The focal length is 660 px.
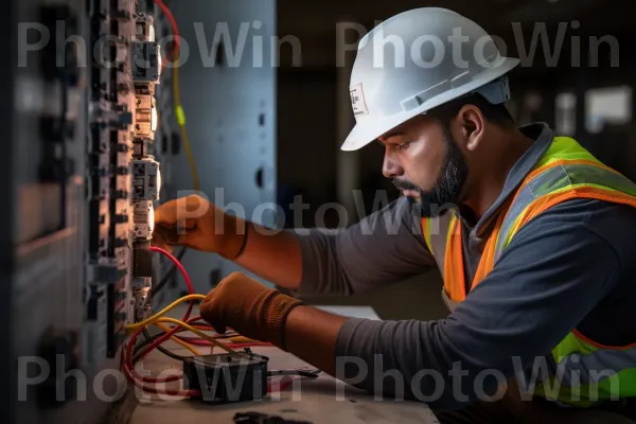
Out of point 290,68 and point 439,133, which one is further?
point 290,68

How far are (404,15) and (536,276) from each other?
638mm

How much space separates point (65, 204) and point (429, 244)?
1.06m

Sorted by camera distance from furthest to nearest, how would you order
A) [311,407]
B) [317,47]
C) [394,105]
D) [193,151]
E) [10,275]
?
[317,47] → [193,151] → [394,105] → [311,407] → [10,275]

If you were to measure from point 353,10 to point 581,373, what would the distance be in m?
4.83

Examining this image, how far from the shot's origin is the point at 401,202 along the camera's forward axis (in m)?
1.74

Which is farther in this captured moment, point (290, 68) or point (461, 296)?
point (290, 68)

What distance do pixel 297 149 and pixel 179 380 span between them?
329 inches

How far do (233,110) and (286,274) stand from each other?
515 mm

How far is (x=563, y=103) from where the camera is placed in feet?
23.8

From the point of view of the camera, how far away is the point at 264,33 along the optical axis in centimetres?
194

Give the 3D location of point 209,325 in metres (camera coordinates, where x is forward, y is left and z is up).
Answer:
(1.40, 0.23, -0.24)

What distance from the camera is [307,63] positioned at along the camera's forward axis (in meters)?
9.00

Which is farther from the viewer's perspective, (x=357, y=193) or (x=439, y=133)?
(x=357, y=193)

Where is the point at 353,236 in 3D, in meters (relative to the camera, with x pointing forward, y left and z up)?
(1.78, -0.10, -0.07)

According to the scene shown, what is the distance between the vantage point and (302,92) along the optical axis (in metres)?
9.31

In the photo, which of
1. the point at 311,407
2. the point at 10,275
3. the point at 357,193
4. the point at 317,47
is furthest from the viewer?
the point at 317,47

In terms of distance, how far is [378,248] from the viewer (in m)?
1.75

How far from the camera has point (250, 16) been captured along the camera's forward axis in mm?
1916

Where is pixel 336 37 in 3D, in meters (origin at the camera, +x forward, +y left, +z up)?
(7.07, -0.20, 1.87)

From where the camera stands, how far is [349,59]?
787 cm

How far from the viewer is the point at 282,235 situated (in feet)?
5.78

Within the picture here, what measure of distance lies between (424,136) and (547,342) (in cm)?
49
